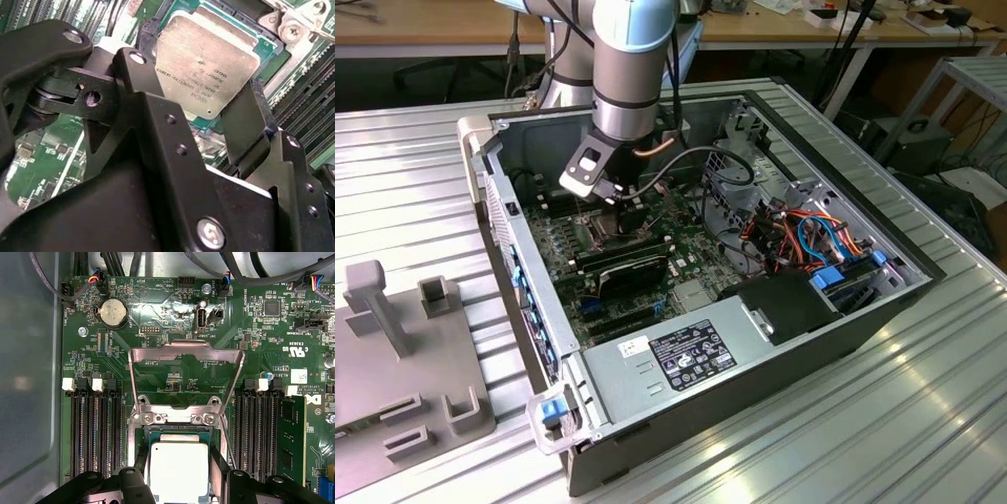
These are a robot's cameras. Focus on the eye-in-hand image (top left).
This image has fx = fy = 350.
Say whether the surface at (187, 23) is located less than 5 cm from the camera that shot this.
No
